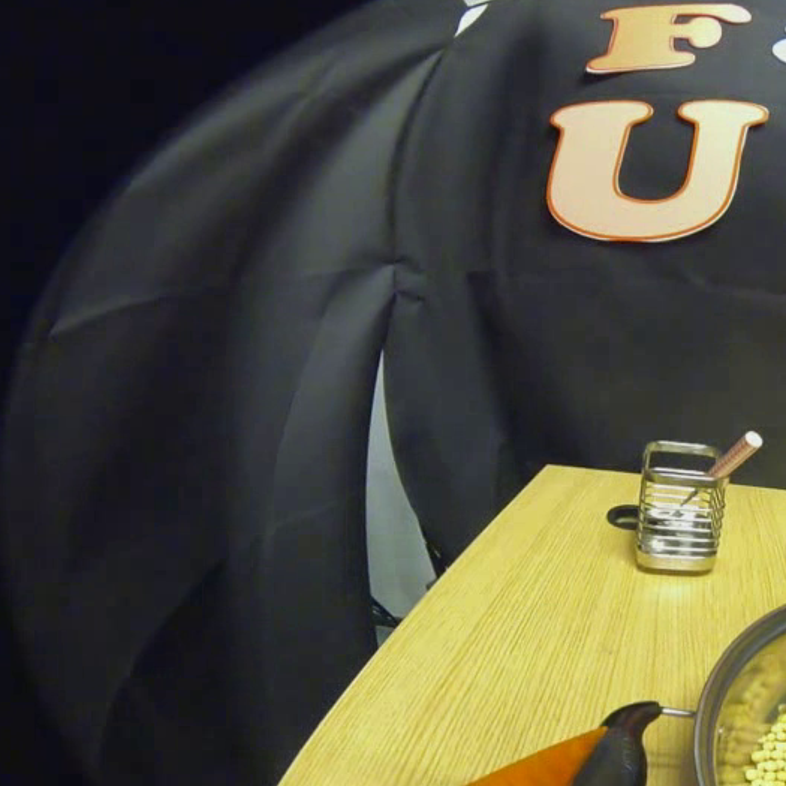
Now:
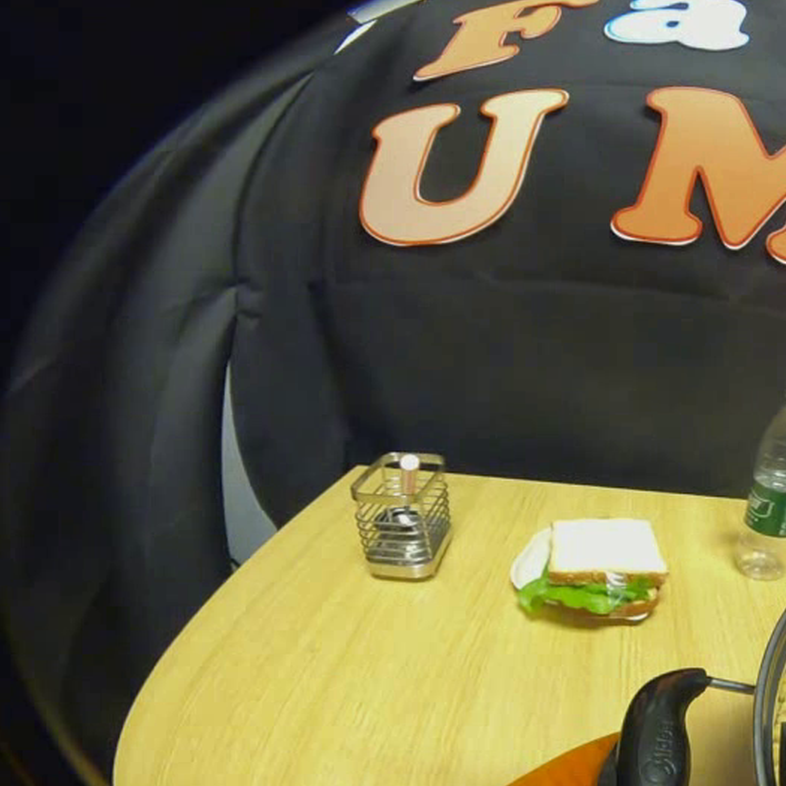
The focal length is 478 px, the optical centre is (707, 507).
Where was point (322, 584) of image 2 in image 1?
[580, 578]
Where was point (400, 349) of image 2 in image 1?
[594, 347]
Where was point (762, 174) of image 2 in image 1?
out of view
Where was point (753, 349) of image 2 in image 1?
out of view
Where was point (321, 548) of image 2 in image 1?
[556, 543]
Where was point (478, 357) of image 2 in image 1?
[685, 360]
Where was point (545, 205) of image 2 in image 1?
[752, 217]
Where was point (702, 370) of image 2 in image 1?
out of view
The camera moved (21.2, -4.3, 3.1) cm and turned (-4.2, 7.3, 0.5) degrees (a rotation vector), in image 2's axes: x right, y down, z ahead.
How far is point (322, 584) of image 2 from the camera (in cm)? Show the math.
Match in image 1: (580, 578)
Lens distortion: too large to triangulate
Depth by eye ≈ 34.2 cm
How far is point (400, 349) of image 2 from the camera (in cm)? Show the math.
Match in image 1: (594, 347)
Lens distortion: too large to triangulate
Depth by eye ≈ 57.7 cm
